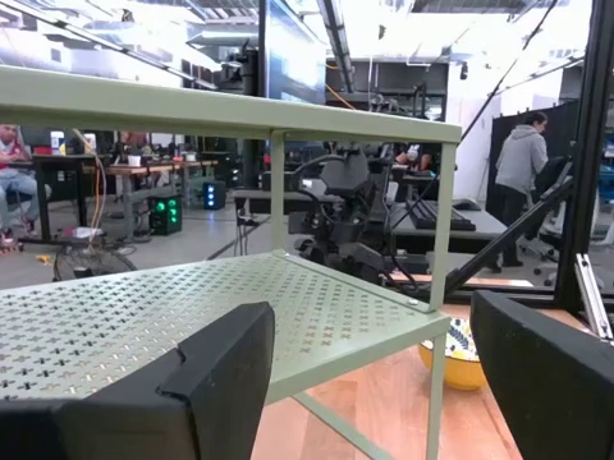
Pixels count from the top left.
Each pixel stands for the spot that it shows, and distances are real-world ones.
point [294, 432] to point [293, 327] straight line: 16.3cm
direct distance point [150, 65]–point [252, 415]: 491.7cm
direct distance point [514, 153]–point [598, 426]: 332.6cm
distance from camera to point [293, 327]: 27.7cm
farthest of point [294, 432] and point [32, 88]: Point [294, 432]
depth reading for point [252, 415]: 8.8cm
